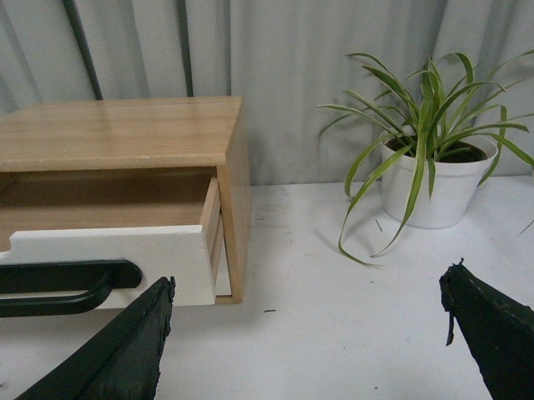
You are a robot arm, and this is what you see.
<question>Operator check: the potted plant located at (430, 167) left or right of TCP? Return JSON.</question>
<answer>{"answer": "right"}</answer>
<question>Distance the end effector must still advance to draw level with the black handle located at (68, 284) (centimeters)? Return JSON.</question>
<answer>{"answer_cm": 11.3}</answer>
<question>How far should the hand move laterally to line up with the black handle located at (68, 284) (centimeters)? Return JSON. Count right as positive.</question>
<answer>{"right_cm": -16.3}</answer>
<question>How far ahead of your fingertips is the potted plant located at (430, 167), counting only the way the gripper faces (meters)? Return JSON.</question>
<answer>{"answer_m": 0.350}</answer>
